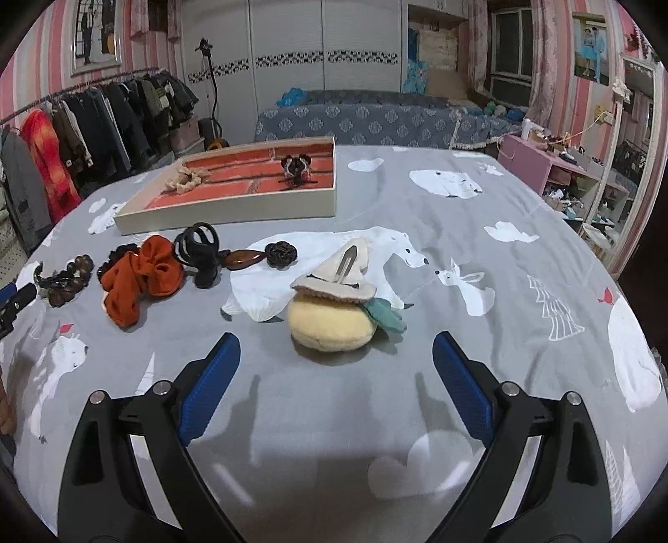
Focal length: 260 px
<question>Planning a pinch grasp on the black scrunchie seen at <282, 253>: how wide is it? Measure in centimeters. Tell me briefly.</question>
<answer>The black scrunchie seen at <282, 253>: about 2.7 cm.</answer>
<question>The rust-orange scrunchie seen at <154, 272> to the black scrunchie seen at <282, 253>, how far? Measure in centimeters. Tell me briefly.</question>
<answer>11.9 cm or so.</answer>
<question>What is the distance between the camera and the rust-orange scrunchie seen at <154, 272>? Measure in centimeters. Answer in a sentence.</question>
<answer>The camera is 18.6 cm from the rust-orange scrunchie seen at <154, 272>.</answer>
